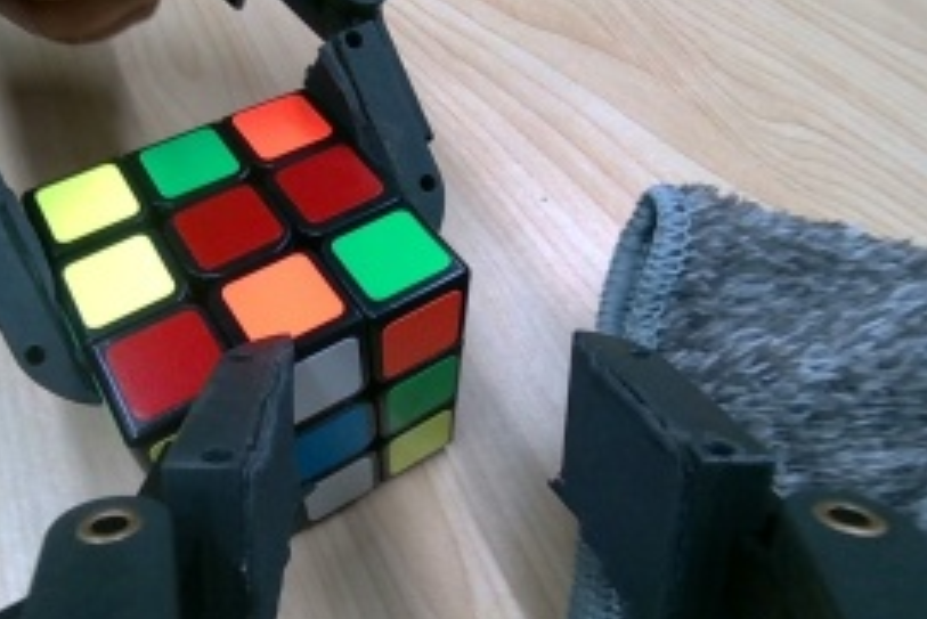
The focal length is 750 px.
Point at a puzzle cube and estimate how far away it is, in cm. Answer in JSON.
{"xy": [261, 288], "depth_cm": 11.6}
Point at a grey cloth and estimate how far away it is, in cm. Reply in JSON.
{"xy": [877, 374], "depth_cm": 11.9}
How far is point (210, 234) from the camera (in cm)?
12.1
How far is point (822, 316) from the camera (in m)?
0.122
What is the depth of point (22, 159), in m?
0.217
